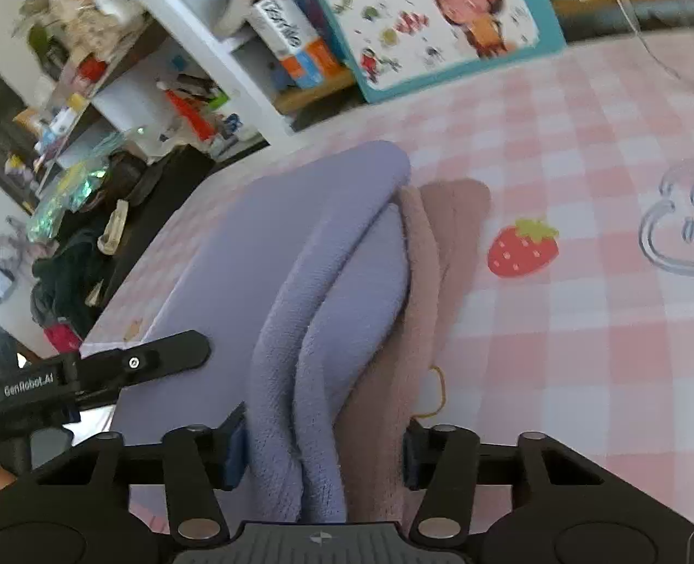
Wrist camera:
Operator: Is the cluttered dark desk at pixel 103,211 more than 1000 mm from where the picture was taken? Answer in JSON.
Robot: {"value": false}
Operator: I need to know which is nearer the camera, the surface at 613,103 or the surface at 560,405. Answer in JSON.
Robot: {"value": "surface at 560,405"}
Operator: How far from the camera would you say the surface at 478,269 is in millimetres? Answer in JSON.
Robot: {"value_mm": 201}
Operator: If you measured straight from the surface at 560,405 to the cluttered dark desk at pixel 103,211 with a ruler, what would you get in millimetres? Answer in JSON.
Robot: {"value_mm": 853}
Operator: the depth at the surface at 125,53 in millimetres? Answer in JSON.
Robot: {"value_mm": 598}
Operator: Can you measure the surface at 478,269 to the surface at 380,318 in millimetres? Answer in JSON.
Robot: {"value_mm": 75}
